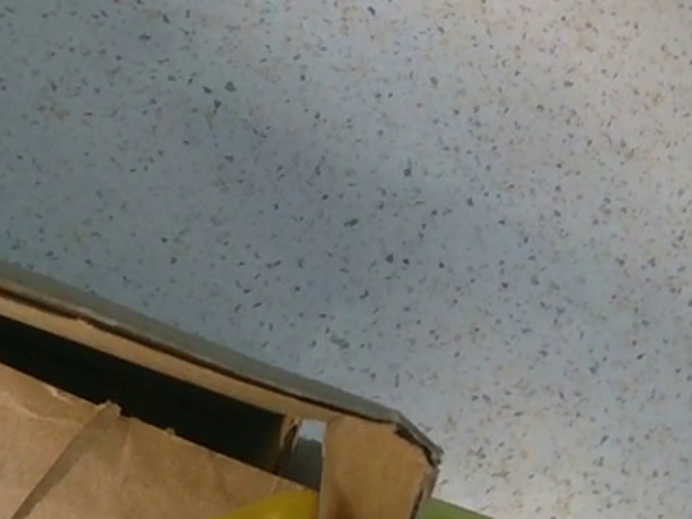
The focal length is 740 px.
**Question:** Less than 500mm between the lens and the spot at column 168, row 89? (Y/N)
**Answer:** Y.

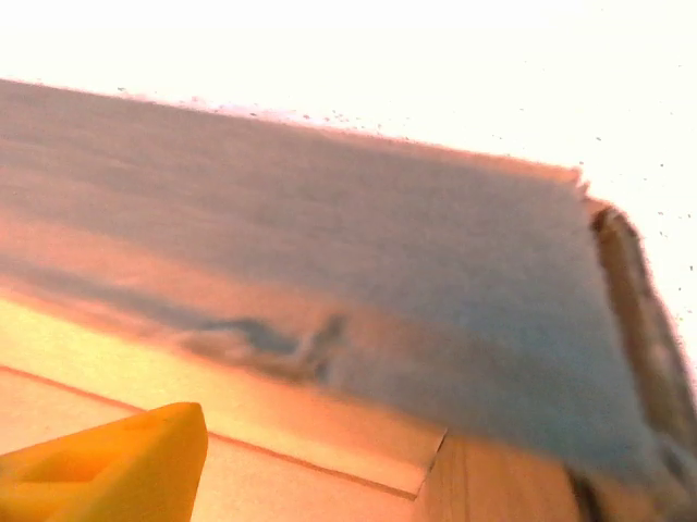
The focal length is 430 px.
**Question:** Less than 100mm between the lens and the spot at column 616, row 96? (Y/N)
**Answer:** N.

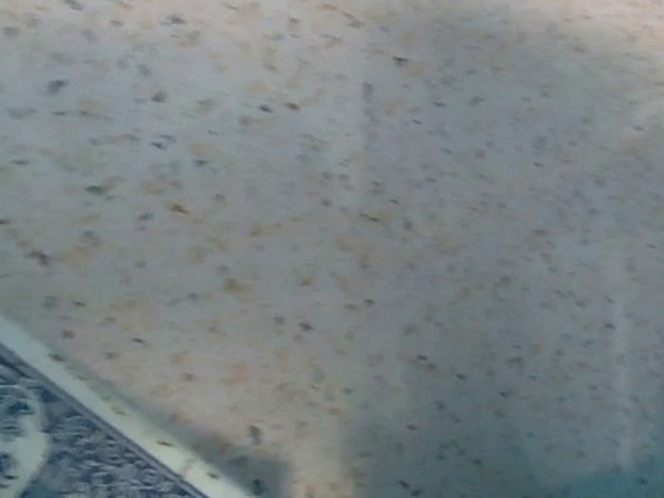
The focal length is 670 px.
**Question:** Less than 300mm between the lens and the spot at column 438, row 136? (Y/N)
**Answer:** Y.

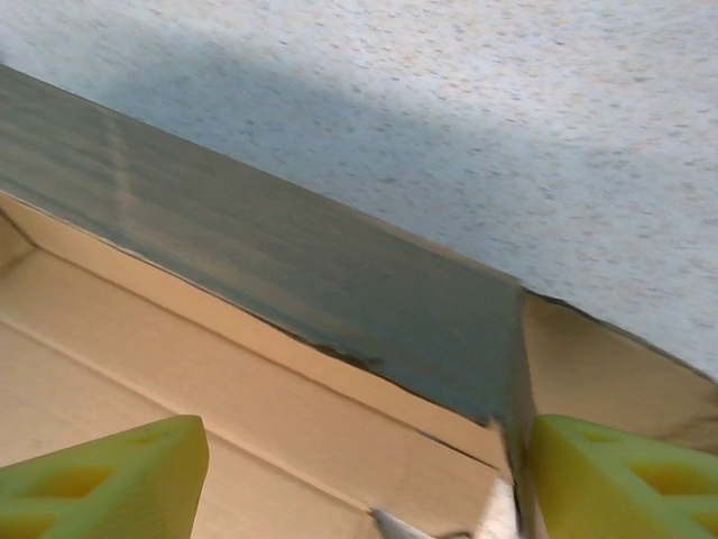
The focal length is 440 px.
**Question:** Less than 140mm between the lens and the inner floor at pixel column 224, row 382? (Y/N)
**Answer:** N.

